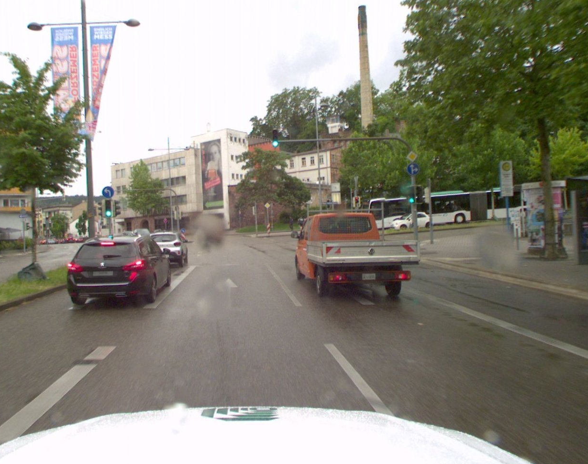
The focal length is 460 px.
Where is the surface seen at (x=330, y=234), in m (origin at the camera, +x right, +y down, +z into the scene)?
(0.79, 0.06, 11.54)

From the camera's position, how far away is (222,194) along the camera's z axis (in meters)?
77.7

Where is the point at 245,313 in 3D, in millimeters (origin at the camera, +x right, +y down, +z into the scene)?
(-957, 1481, 8520)

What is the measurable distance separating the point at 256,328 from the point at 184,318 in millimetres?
1493

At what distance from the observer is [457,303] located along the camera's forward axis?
9699 millimetres

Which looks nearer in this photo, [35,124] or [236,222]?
[35,124]

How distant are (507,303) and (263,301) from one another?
4811 mm

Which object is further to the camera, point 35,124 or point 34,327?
point 35,124

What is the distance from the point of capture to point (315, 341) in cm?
651

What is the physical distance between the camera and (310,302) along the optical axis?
9.97m

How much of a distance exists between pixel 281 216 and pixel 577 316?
193 ft

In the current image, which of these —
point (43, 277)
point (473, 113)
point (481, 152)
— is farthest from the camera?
point (481, 152)

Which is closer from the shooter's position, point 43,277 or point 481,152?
point 43,277

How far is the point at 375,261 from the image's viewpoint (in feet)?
30.9

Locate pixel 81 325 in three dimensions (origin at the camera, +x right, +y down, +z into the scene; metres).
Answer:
(-3.62, 1.57, 7.42)

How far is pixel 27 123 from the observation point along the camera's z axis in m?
12.1

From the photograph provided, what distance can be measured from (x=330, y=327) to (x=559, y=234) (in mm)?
15426

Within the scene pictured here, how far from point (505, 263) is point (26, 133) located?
15.4m

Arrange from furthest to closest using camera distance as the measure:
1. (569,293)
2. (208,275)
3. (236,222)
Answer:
1. (236,222)
2. (208,275)
3. (569,293)

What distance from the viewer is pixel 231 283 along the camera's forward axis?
12798mm

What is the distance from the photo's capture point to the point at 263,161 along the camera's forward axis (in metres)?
62.1

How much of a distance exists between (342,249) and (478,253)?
41.3 feet

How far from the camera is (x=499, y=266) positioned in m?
14.9
